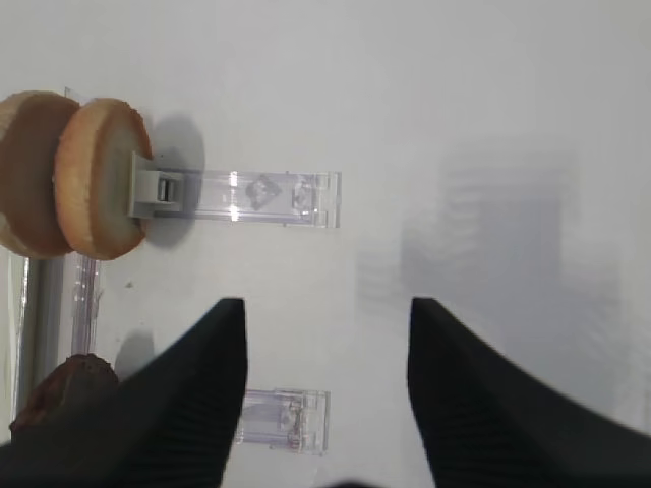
Query: Depth to the surface at (500, 293), please.
A. 27.0 inches B. 12.9 inches C. 3.0 inches D. 6.2 inches
Result: B.
Query: Okay, the surface at (189, 260) versus the surface at (473, 444): which one's closer to the camera?
A. the surface at (189, 260) B. the surface at (473, 444)
Result: B.
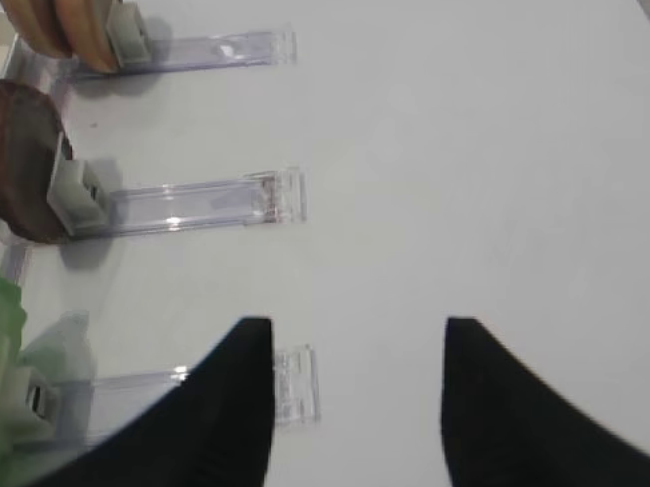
Query: Depth to the surface at (250, 118), please.
A. 17.9 inches B. 8.3 inches
Result: A.
Query: Okay, the surface at (455, 342) versus the surface at (542, 158): which one's closer to the camera?
A. the surface at (542, 158) B. the surface at (455, 342)
Result: B.
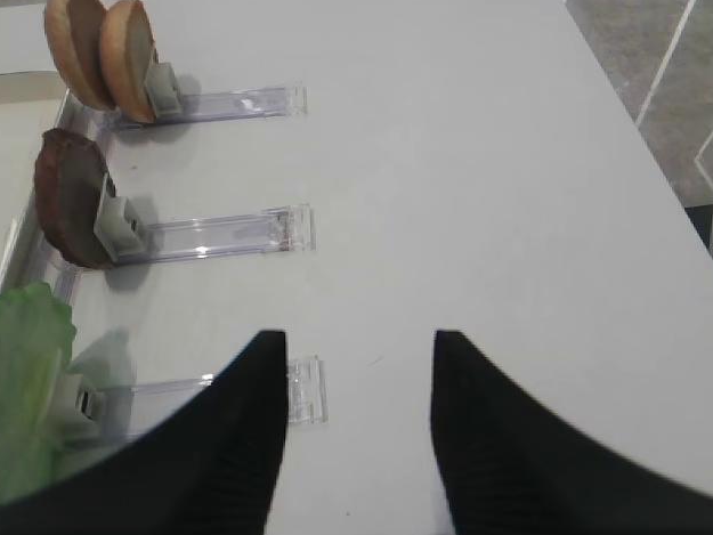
Query: Depth to the surface at (307, 326), please.
A. 14.3 inches B. 3.4 inches C. 1.6 inches D. 6.9 inches
Result: A.
Query: Okay, the surface at (185, 46) versus the surface at (251, 130): which one's closer to the camera?
A. the surface at (251, 130) B. the surface at (185, 46)
Result: A.
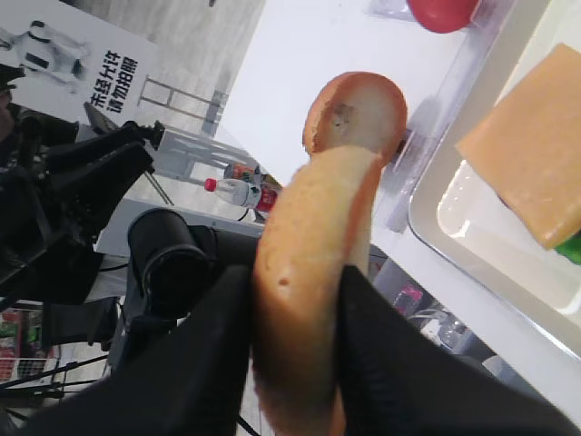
Query: Depth to the surface at (514, 74), please.
A. 13.3 inches B. 6.7 inches
Result: A.
Query: Okay, the surface at (155, 229) versus the surface at (39, 93): which one's closer to the camera?
A. the surface at (155, 229) B. the surface at (39, 93)
Result: A.
